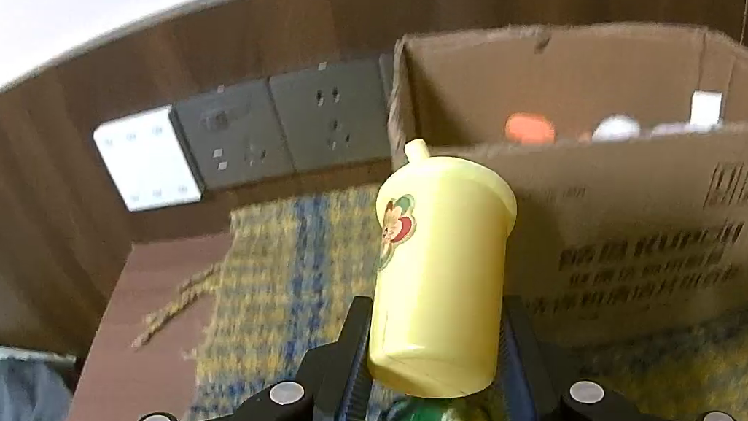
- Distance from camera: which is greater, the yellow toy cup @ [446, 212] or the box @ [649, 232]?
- the box
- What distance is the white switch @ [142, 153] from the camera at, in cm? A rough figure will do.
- 32 centimeters
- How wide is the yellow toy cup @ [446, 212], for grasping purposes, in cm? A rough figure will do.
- 3 centimeters
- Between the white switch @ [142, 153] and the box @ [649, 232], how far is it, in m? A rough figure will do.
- 0.38 meters
